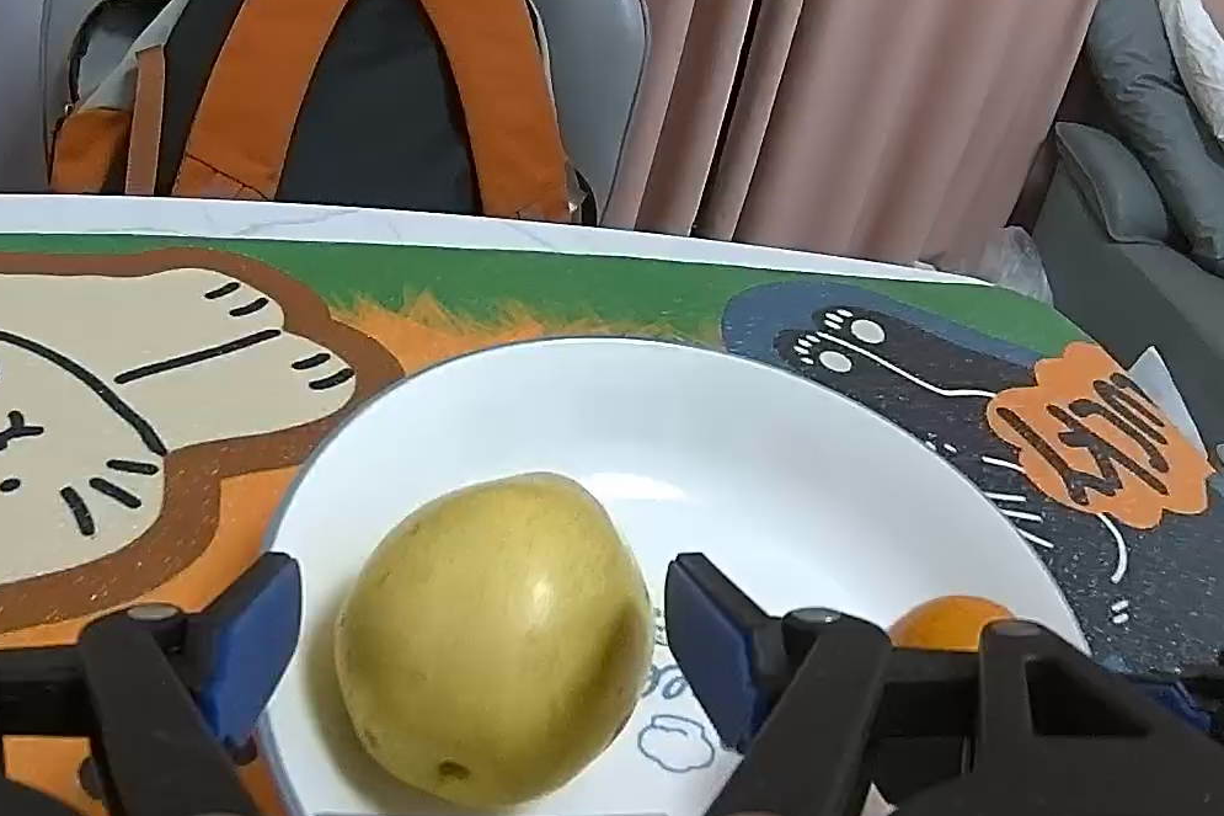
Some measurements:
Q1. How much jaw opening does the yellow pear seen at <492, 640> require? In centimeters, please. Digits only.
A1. 5.9

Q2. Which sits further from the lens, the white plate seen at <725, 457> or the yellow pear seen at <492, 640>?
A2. white plate

